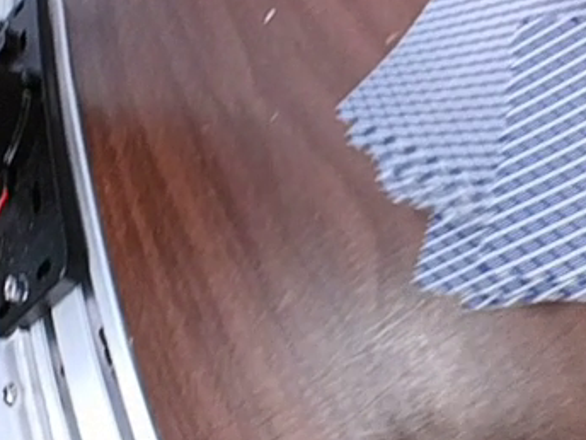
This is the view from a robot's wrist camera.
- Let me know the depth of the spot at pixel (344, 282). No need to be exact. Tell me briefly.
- Roughly 6 inches.
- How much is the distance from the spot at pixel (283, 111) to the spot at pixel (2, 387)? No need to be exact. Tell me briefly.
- Around 7 inches, point to point.
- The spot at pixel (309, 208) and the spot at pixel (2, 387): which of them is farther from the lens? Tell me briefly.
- The spot at pixel (2, 387), it's more distant.
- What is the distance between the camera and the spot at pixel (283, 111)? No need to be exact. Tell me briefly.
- The camera is 7 inches from the spot at pixel (283, 111).
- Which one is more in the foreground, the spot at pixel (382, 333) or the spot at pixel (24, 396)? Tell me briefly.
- The spot at pixel (382, 333) is nearer.
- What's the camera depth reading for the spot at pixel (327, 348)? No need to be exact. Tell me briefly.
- Roughly 6 inches.
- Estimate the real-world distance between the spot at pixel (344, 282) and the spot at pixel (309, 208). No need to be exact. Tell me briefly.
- 1 inch or so.
